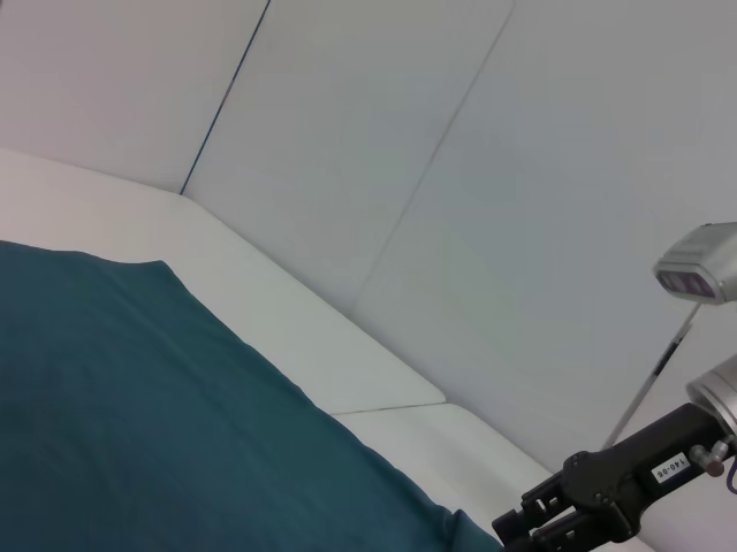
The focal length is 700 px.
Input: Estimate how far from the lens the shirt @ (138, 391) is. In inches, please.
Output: 20.2
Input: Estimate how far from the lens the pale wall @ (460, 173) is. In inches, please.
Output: 35.3
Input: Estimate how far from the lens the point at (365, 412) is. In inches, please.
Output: 27.6
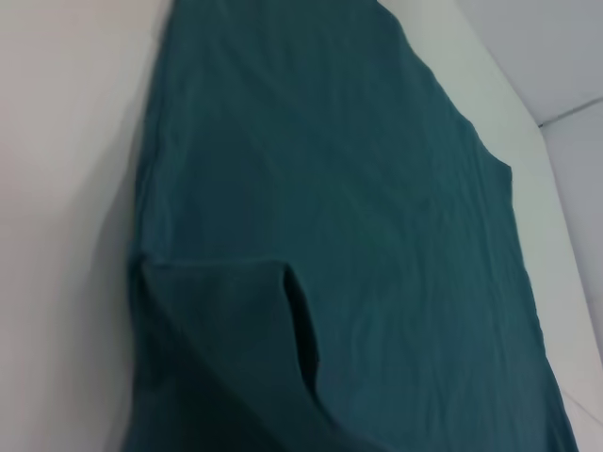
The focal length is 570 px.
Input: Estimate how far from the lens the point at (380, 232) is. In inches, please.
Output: 16.3
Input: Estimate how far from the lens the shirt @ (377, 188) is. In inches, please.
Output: 17.1
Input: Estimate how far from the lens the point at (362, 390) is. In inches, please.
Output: 12.8
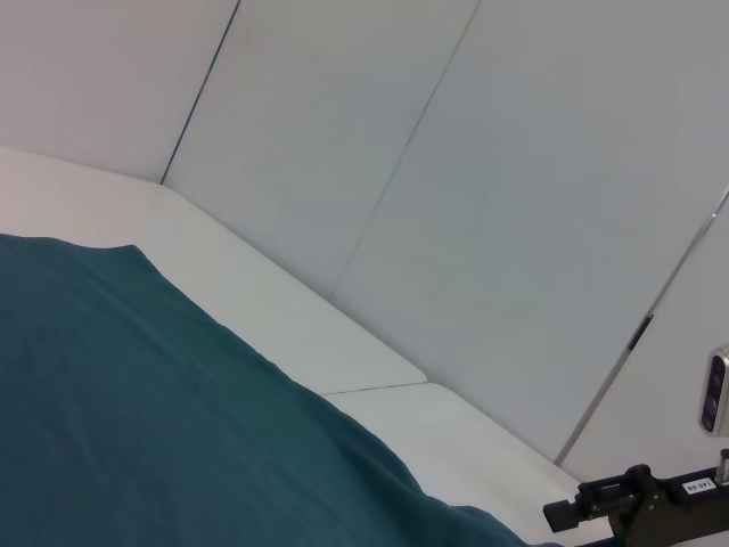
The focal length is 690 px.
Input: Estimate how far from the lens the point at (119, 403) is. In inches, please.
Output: 18.9
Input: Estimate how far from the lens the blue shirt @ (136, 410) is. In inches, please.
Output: 19.0
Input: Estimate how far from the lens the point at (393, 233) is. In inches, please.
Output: 36.7
